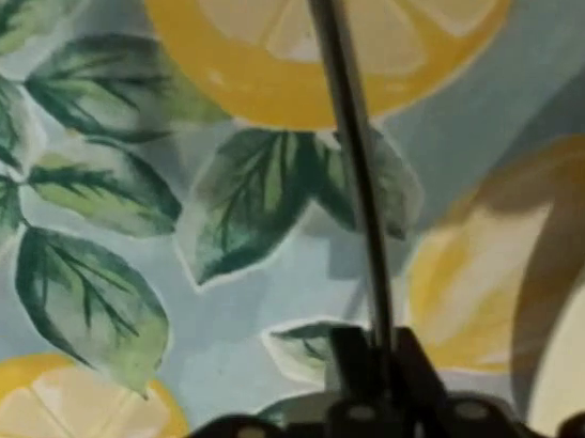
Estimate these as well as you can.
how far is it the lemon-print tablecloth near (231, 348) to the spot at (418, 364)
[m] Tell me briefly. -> Close to 0.075 m.
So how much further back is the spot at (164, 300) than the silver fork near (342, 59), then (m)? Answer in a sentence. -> The spot at (164, 300) is 0.032 m farther back.
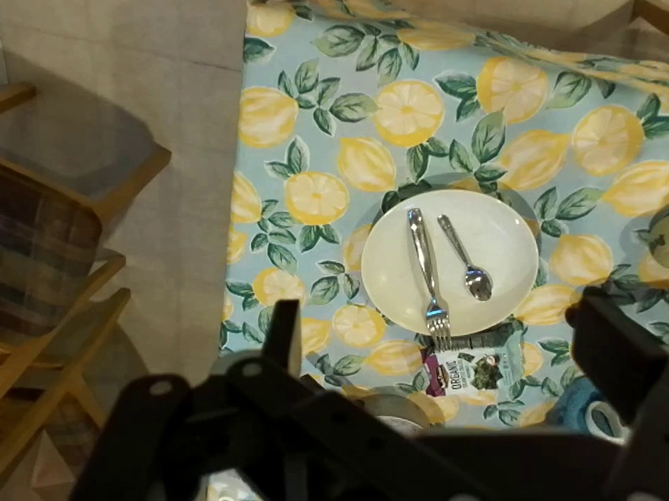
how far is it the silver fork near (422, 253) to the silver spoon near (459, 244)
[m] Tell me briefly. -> Close to 0.048 m.
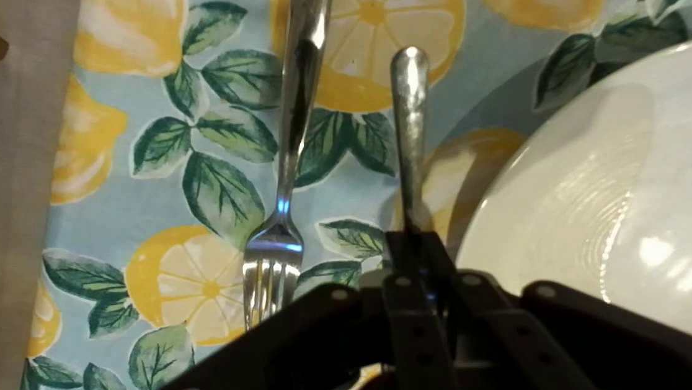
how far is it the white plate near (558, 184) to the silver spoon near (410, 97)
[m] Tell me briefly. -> Close to 0.115 m.
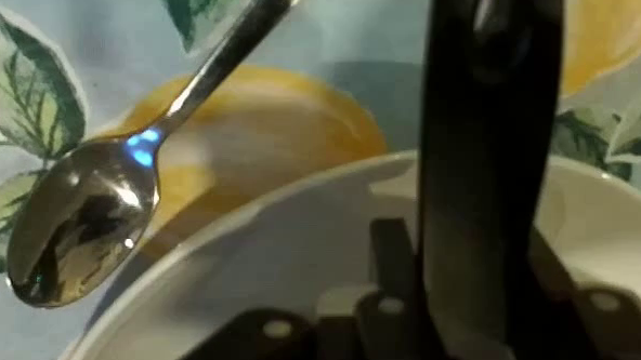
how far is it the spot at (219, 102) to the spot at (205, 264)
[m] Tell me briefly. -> Close to 0.041 m.
